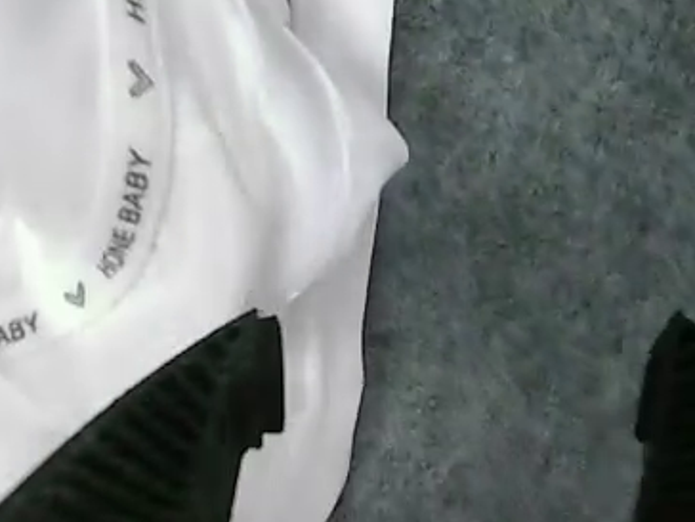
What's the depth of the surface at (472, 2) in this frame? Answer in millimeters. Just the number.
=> 204
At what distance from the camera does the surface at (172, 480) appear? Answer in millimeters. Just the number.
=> 97
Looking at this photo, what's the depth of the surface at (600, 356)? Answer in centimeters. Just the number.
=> 23.3
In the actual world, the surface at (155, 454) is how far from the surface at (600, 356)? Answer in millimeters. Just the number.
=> 160
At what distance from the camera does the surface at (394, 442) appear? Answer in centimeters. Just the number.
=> 22.2
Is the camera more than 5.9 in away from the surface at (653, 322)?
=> yes
